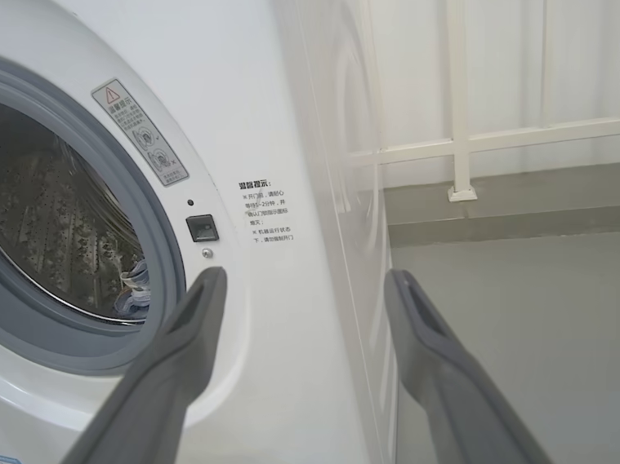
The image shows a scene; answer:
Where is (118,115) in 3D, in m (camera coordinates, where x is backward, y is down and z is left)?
(-0.281, -0.083, 0.137)

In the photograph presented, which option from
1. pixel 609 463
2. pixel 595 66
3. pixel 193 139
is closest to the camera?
pixel 193 139

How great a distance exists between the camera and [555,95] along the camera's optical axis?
1050mm

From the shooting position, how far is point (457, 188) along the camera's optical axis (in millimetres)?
1170

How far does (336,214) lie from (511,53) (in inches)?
38.58

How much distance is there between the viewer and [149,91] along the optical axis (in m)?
0.267

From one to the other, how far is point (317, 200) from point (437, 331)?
0.188 metres

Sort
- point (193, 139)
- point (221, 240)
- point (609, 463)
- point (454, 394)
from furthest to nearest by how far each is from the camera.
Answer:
point (609, 463), point (221, 240), point (193, 139), point (454, 394)

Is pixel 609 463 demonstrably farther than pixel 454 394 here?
Yes

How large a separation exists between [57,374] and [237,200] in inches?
14.42

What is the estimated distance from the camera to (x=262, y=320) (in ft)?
1.042

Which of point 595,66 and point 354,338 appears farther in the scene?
point 595,66

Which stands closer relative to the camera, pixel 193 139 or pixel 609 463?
pixel 193 139

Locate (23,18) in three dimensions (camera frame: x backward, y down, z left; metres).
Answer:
(-0.260, -0.144, 0.193)

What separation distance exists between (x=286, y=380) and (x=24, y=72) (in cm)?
31.6

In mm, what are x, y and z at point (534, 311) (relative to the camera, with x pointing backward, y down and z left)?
(-820, 162, -458)

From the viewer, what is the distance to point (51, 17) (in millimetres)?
255

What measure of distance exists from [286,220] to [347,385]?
157 mm

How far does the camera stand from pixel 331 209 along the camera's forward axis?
29.2cm

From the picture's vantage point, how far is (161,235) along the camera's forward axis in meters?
0.320

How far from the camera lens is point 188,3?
0.221 m

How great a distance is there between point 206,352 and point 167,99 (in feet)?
0.678

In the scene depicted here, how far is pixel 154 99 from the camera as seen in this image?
0.883 feet
